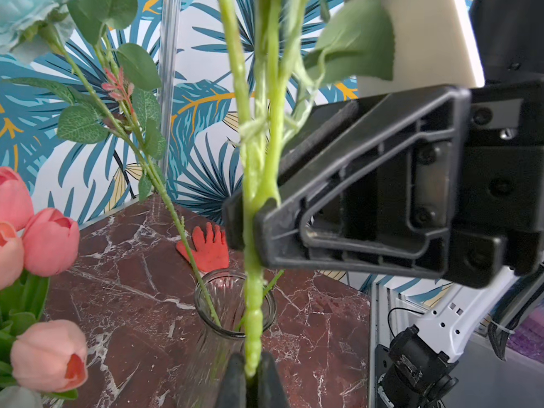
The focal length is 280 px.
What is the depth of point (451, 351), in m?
0.401
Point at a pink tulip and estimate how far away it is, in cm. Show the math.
Location: (50, 350)
Edges: (10, 356), (86, 355)
Apparent size = √((86 − 10)² + (356 − 355)²) = 76 px
Physical size ≈ 4.1 cm
Depth = focal length × physical size ÷ apparent size = 280 × 4.1 ÷ 76 = 15.1 cm
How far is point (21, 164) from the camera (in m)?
0.552
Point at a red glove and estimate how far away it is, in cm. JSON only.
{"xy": [211, 253], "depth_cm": 71.5}
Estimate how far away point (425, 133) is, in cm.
8.9
